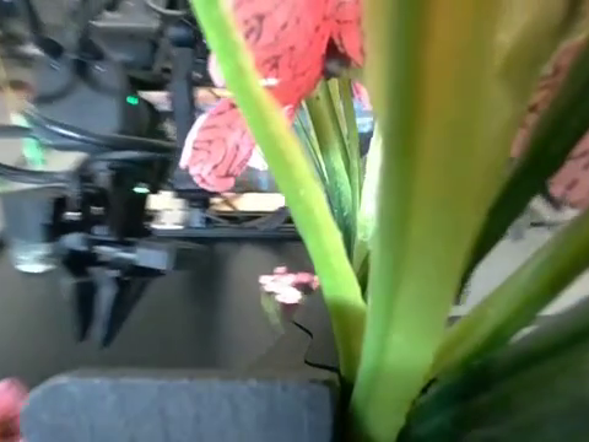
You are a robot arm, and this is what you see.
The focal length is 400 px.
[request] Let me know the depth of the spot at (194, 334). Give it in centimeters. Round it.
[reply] That's 60cm.
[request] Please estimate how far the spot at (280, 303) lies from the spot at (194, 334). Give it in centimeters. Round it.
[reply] 14cm
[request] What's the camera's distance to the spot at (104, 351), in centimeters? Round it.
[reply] That's 57cm.
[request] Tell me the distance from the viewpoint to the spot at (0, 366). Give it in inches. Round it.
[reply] The depth is 22in.
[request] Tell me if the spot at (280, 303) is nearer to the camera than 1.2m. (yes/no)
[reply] yes
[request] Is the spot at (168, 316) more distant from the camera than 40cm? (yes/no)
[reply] yes
